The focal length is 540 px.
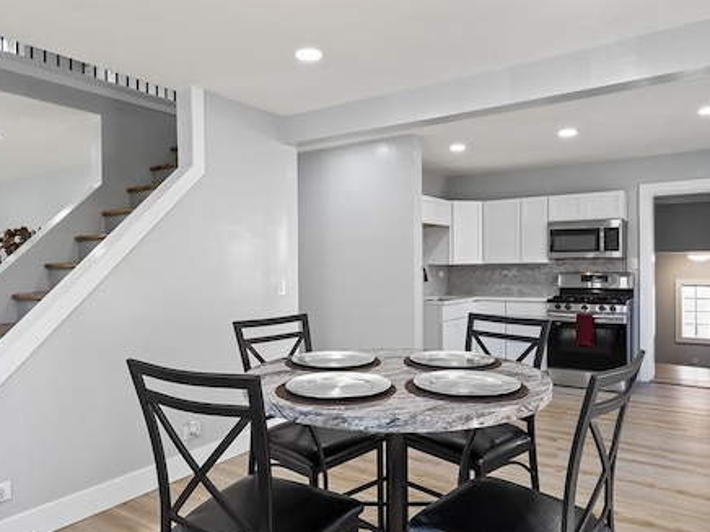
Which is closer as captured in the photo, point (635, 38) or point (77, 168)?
point (635, 38)

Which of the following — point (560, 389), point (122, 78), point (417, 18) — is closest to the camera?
point (417, 18)

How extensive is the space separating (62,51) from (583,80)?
8.70ft

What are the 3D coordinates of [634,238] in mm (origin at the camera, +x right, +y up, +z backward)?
(2920, 290, -5696)

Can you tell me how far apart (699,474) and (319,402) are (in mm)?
2834

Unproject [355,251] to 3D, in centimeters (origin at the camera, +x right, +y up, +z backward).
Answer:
(0, 12, -456)

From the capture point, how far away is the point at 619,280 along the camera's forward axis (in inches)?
225

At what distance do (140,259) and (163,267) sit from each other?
0.15m

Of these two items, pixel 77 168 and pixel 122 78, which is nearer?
pixel 122 78

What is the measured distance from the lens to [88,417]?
2774 mm

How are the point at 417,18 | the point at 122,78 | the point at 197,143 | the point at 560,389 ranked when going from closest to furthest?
the point at 417,18 → the point at 197,143 → the point at 122,78 → the point at 560,389

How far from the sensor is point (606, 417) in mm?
4276

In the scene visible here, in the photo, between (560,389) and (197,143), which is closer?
(197,143)

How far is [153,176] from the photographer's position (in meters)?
4.41

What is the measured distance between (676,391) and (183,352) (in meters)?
4.71

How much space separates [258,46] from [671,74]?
6.58 ft

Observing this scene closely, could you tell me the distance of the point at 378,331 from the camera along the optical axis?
446 cm

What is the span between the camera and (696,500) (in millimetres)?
2886

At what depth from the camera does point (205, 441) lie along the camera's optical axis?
11.2 ft

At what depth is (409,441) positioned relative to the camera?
2237 mm

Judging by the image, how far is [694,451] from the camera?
363 cm

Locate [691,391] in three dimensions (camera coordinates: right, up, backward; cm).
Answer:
(327, -122, -530)

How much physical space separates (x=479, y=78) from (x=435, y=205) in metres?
2.64
